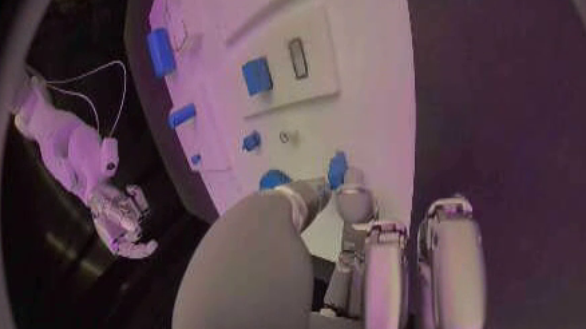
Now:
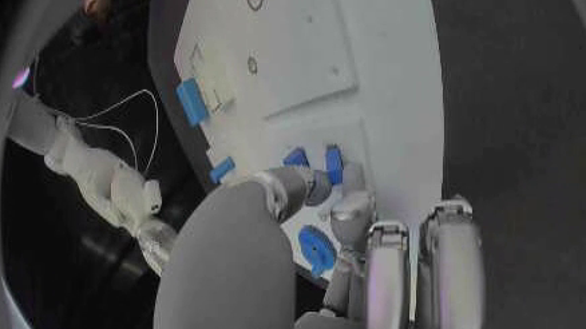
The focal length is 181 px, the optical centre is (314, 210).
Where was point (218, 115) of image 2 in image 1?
[185, 61]
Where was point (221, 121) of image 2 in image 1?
[187, 68]
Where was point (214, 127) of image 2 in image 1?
[180, 78]
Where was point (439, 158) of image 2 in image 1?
[409, 32]
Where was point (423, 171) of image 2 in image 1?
[393, 51]
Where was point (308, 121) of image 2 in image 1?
[271, 25]
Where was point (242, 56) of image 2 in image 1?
out of view
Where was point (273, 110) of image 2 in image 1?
[238, 23]
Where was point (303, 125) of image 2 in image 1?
[266, 30]
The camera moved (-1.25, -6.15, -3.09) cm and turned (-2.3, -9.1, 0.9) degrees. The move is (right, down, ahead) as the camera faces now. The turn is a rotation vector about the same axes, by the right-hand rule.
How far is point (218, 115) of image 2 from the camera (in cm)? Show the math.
Match in image 1: (185, 61)
Lens distortion: too large to triangulate
Depth by eye: about 23.1 cm
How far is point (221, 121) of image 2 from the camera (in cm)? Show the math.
Match in image 1: (187, 68)
Lens distortion: too large to triangulate
Depth by eye: about 23.5 cm
